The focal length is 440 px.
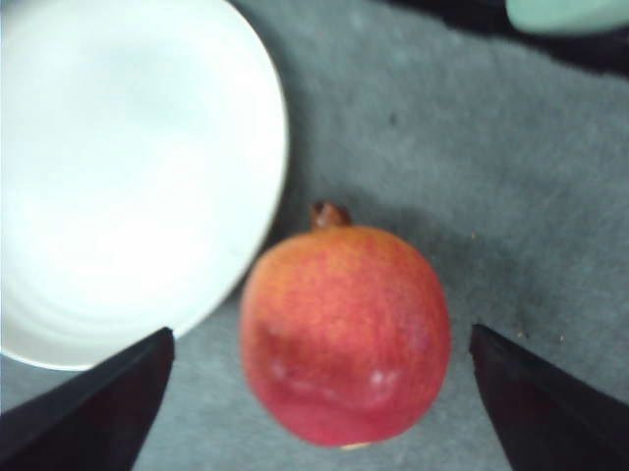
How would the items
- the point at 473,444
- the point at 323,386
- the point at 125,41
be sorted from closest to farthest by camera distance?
1. the point at 323,386
2. the point at 473,444
3. the point at 125,41

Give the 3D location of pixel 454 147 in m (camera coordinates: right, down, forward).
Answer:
(0.060, -0.040, 0.205)

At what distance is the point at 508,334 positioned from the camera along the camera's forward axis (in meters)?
0.19

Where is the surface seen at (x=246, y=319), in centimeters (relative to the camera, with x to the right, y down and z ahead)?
(-2.6, 2.9, 15.1)

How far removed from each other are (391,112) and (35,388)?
0.23 metres

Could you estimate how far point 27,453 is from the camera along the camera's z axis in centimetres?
6.9

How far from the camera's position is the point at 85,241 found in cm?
23.6

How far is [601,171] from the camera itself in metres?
0.19

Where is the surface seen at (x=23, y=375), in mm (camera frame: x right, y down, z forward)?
(-159, 75, 236)

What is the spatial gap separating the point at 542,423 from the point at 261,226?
0.14 meters

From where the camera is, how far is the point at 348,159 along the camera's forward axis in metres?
0.21

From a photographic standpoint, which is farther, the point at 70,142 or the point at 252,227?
the point at 70,142

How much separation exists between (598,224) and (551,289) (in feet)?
0.11

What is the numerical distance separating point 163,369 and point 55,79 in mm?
212

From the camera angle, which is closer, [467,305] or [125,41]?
[467,305]

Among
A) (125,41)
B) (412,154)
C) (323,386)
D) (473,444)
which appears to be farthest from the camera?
(125,41)

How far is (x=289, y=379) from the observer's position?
13.4 cm

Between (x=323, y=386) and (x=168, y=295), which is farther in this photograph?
(x=168, y=295)

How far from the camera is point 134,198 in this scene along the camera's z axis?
23.3cm

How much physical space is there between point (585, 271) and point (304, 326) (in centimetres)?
12.7

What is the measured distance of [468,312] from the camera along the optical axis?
0.19 m

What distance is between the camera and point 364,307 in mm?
134
